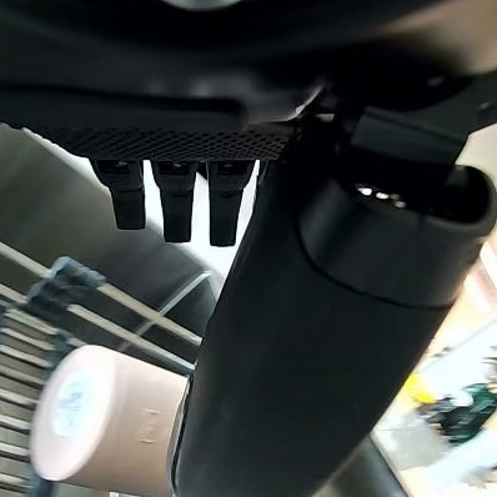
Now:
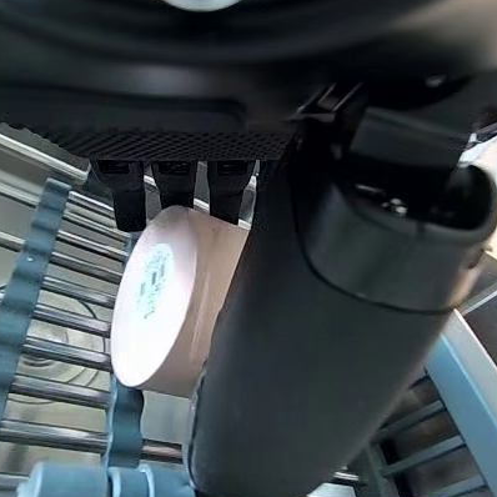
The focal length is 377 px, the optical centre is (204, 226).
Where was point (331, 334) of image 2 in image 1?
on the gripper
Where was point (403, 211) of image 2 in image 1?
on the gripper
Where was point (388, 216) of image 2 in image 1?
on the gripper
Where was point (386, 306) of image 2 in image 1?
on the gripper
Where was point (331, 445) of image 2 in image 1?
on the gripper
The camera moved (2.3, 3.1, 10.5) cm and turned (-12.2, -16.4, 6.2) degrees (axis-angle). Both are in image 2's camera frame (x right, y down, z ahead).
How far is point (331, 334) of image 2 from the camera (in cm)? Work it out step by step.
In image 1: it moves with the camera, so can't triangulate
Depth ≈ 6.1 cm
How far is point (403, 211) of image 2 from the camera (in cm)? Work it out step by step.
In image 1: it moves with the camera, so can't triangulate
Depth ≈ 5.3 cm
